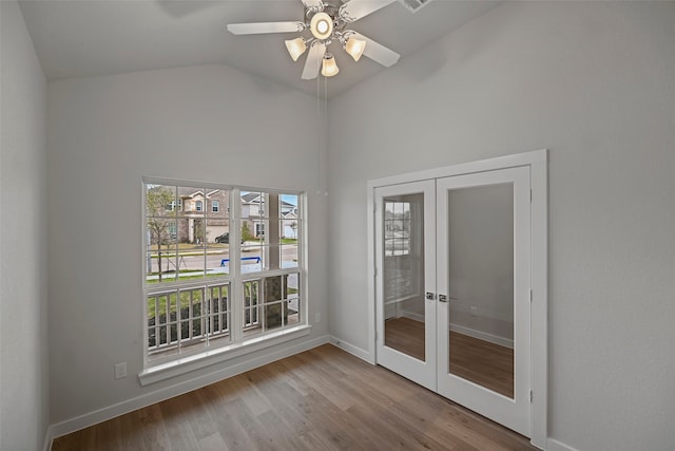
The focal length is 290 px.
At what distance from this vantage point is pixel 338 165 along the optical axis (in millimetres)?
3779

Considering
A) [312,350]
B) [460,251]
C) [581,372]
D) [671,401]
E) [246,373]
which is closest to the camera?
[671,401]

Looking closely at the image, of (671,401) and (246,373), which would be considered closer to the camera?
(671,401)

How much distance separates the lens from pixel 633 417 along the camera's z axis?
172 cm

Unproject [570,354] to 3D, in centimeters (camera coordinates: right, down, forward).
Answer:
(159, 88, 195)

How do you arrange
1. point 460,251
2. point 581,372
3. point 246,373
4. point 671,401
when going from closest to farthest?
point 671,401 < point 581,372 < point 460,251 < point 246,373

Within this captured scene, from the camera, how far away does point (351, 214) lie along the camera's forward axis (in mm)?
3584

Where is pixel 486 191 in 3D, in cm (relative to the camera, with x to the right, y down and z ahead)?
(125, -28, 239)

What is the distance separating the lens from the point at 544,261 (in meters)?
2.05

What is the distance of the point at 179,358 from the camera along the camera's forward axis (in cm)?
280

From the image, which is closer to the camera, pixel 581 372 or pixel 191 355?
pixel 581 372

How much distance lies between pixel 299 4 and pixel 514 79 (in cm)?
177

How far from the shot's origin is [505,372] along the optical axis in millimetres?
2303

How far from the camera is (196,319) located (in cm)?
297

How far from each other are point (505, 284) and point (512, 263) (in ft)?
0.61

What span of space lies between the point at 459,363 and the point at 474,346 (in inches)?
8.2

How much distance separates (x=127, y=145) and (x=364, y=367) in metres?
3.23

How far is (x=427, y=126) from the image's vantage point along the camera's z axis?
9.09 feet

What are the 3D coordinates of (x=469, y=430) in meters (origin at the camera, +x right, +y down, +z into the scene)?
(1.03, 1.60, 2.22)

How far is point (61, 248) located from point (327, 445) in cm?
251

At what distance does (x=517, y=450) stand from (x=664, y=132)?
2.23 meters

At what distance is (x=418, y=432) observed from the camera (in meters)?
2.21

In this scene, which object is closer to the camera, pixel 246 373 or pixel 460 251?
pixel 460 251
